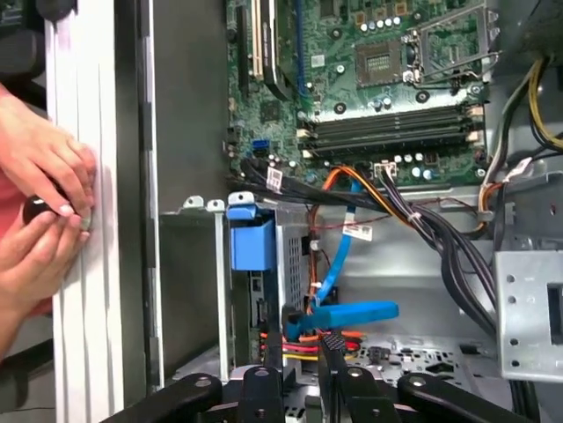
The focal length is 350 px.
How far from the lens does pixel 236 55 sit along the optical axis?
0.378 m

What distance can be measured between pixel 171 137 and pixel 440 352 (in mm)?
293

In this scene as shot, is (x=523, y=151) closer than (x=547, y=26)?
No

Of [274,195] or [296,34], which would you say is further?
[296,34]

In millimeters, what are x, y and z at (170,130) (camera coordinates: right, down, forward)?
(-84, -65, 268)

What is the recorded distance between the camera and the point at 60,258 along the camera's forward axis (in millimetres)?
430

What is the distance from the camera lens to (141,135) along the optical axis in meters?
0.226

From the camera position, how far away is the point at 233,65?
0.379 meters

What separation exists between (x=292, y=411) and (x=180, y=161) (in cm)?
19.5

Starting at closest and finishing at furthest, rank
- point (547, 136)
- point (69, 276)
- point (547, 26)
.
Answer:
point (547, 26)
point (547, 136)
point (69, 276)

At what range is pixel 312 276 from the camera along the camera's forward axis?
0.287 meters

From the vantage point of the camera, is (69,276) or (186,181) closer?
(186,181)

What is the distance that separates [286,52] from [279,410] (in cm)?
29.0

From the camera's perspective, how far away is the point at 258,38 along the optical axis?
0.357 meters

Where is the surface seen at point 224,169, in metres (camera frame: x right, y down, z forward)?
(-0.056, -0.047, 0.359)

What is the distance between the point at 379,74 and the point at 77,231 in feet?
1.301

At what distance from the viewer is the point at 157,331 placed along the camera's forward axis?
223 millimetres

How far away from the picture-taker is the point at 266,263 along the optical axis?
0.702ft

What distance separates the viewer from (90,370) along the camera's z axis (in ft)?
1.500

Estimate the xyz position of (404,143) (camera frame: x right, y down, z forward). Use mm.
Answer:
(107, -62, 299)

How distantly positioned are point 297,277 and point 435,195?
6.19 inches

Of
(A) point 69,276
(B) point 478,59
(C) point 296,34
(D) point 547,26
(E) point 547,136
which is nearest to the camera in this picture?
(D) point 547,26

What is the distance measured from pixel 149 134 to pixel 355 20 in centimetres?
23.3
